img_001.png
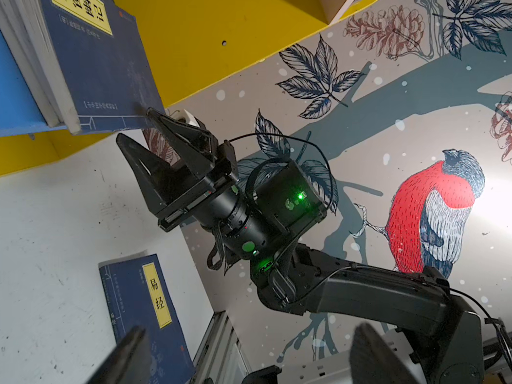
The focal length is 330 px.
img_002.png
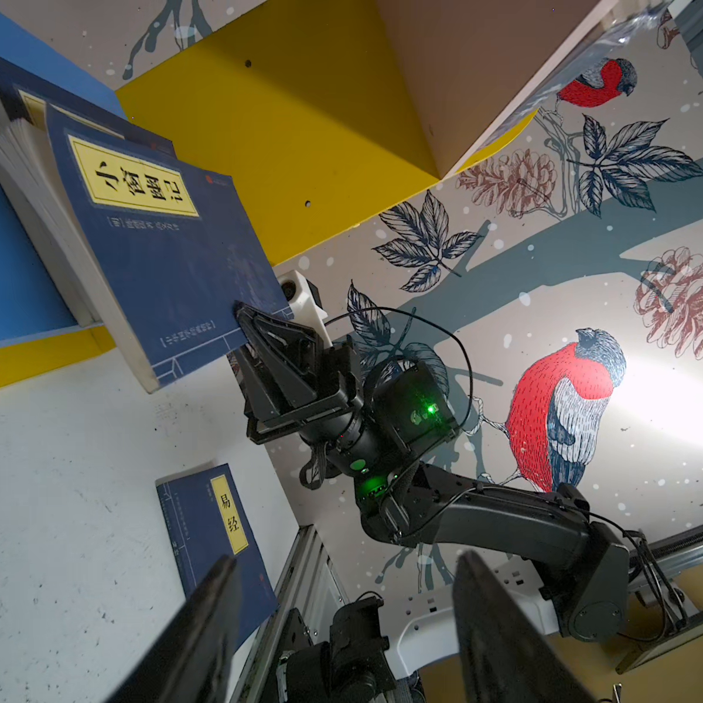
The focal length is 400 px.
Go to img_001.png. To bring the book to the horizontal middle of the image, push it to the right.
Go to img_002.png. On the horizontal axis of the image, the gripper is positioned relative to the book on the right.
